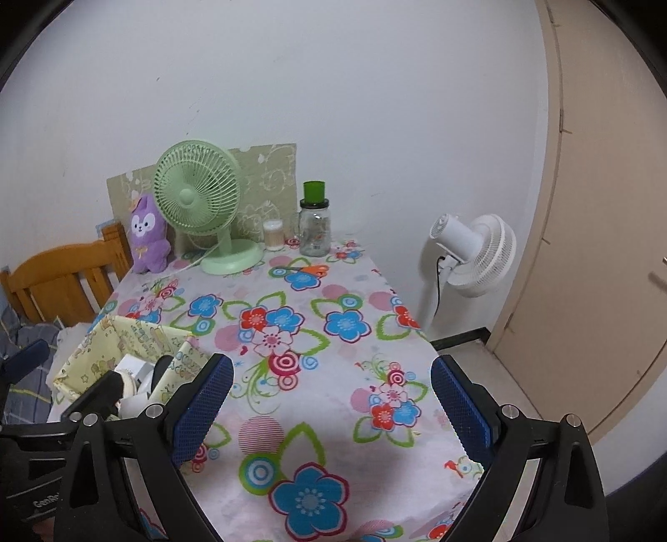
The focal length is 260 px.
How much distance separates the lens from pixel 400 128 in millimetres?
636

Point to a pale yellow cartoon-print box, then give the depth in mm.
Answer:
(138, 334), 295 mm

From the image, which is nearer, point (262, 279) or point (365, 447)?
point (365, 447)

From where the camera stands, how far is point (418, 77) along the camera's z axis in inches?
21.37

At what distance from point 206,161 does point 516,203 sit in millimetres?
1136

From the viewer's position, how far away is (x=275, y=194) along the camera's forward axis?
68.3 centimetres

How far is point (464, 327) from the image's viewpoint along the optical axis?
1.25 meters

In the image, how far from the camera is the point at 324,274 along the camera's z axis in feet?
1.91

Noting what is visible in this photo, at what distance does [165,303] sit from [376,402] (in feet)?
1.55

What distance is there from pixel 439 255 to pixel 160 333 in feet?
3.02

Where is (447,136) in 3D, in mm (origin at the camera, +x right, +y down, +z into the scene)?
(375, -482, 665)

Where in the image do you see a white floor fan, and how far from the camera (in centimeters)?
(475, 254), 69.3 centimeters

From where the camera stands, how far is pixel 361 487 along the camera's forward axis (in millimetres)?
215

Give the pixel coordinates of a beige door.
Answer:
(605, 250)

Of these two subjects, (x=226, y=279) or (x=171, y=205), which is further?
(x=226, y=279)

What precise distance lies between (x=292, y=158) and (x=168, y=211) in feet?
1.17

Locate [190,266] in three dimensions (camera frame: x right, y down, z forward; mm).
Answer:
(-377, -52, 617)

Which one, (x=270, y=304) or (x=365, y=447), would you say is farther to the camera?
(x=270, y=304)

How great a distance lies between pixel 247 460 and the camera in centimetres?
23.8

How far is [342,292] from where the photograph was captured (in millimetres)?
523
